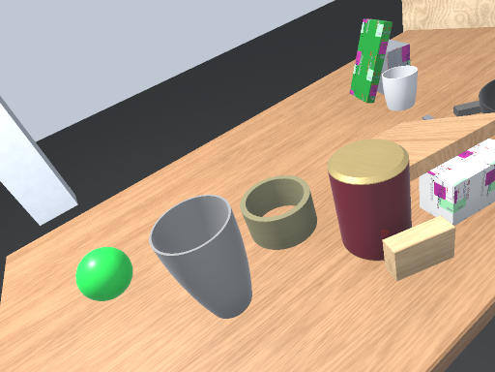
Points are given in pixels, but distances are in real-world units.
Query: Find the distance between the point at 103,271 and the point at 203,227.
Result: Around 14 cm.
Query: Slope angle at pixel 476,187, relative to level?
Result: Around 90 deg.
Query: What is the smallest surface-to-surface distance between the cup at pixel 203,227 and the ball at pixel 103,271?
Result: Around 10 cm.
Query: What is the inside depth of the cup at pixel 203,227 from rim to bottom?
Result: Around 11 cm.
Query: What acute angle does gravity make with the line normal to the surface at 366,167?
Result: Around 0 deg.
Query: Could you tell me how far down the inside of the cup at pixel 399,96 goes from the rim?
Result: Around 6 cm.
